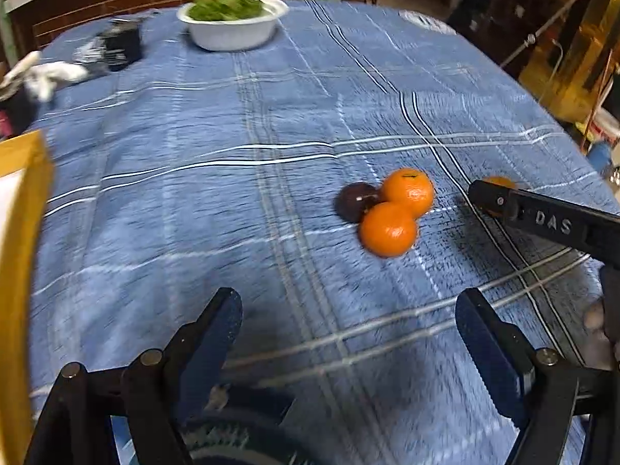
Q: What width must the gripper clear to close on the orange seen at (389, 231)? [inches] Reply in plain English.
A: For the orange seen at (389, 231), the width is 1.3 inches.
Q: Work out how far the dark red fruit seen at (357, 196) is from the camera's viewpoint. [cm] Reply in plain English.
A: In this image, the depth of the dark red fruit seen at (357, 196) is roughly 20.2 centimetres.
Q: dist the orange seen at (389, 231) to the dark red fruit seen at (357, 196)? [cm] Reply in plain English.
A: distance from the orange seen at (389, 231) to the dark red fruit seen at (357, 196) is roughly 3.3 centimetres
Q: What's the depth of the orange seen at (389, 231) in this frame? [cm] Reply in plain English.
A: In this image, the depth of the orange seen at (389, 231) is roughly 18.4 centimetres.
